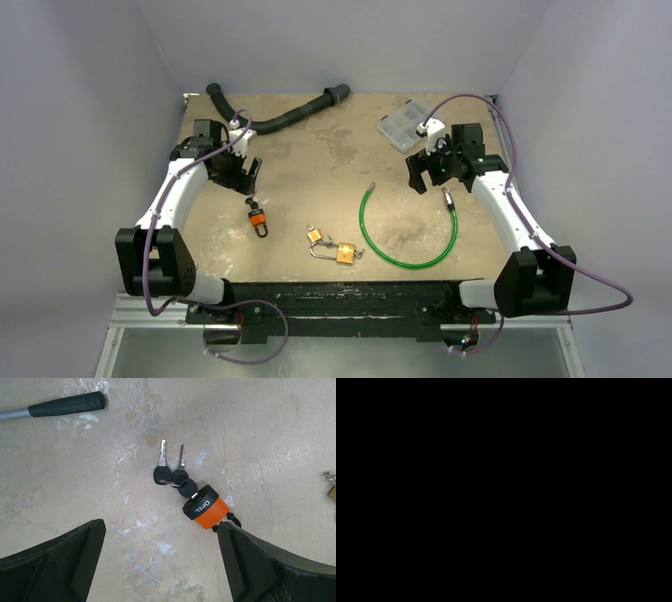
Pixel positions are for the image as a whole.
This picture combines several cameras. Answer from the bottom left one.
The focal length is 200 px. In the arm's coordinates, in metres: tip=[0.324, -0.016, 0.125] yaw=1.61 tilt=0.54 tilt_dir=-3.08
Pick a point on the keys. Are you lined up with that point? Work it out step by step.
Keys: pixel (162, 473)
Where the gripper would land: (166, 484)
Offset right in the image ≈ -0.004 m
Offset up in the image ≈ 0.014 m
Image right, in the arm's axes = (cos(yaw), sin(yaw)) = (cos(1.61), sin(1.61)) = (-0.039, 0.999)
Image up, in the arm's axes = (-sin(yaw), cos(yaw)) = (-0.999, -0.039)
Move = offset right * image right + offset up * image up = -0.004 * (-0.039, 0.999) + 0.014 * (-0.999, -0.039) = (-0.014, -0.005) m
Target = tip + move = (0.324, -0.016) + (-0.014, -0.005) = (0.310, -0.021) m
Distance to move = sqrt((-0.014)^2 + (-0.005)^2) = 0.015 m
Lined up (within 0.02 m)? 0.015 < 0.02, so yes
